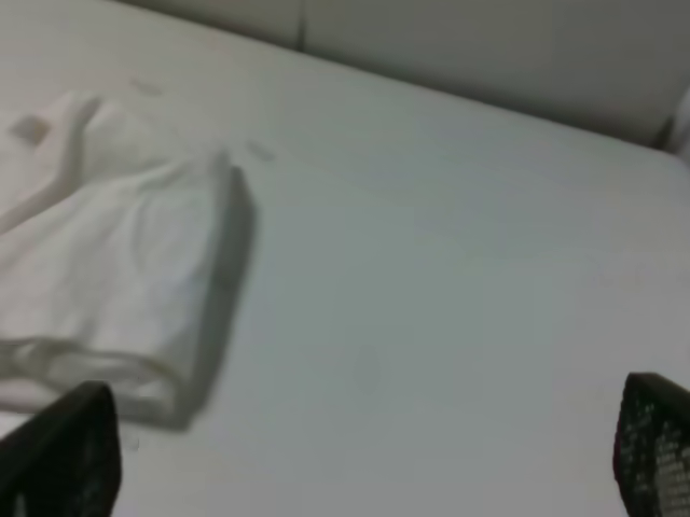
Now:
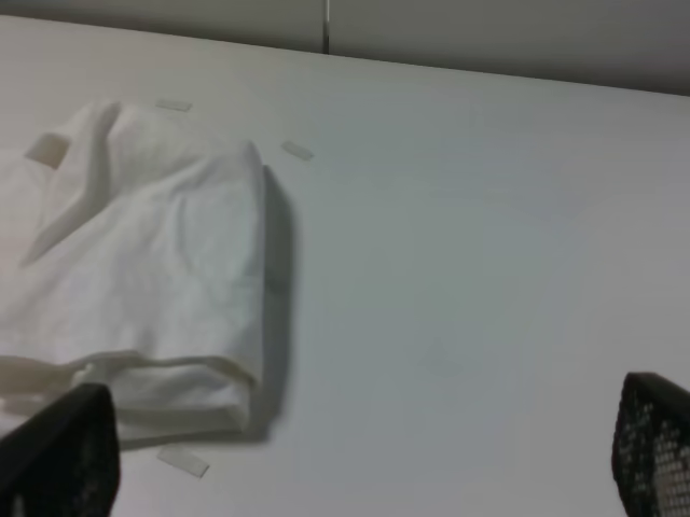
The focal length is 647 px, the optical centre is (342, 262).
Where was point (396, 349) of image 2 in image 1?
[313, 365]
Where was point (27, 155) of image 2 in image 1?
[11, 130]
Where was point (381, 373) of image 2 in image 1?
[295, 384]
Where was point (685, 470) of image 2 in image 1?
on the gripper
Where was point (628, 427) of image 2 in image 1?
on the gripper
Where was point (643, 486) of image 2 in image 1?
on the gripper
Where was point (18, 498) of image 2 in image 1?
on the gripper
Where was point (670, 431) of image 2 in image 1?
on the gripper
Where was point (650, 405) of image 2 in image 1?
on the gripper
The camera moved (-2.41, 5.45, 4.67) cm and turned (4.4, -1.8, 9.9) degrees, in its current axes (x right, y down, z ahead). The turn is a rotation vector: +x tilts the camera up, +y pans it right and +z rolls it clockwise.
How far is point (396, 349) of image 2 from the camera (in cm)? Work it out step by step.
Match in image 1: (313, 365)
Lens distortion: small
Without the rotation = (313, 365) rotated by (-4.4, 1.8, -9.9) degrees = (356, 418)
Shift in y = 418 - 349 = 69 px
Pixels from centre = 418 - 262 = 156 px
Depth = (focal length * move down - pixels from centre * move ahead) / shift = (647 * 5.45 - 156 * 4.67) / 69 = (3526.15 - 728.52) / 69 = 2797.63 / 69 = 40.5 cm
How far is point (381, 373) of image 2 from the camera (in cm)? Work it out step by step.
Match in image 1: (295, 384)
Lens distortion: small
Without the rotation = (295, 384) rotated by (-4.4, 1.8, -9.9) degrees = (341, 441)
Shift in y = 441 - 373 = 68 px
Pixels from centre = 441 - 262 = 179 px
Depth = (focal length * move down - pixels from centre * move ahead) / shift = (647 * 5.45 - 179 * 4.67) / 68 = (3526.15 - 835.93) / 68 = 2690.22 / 68 = 39.6 cm
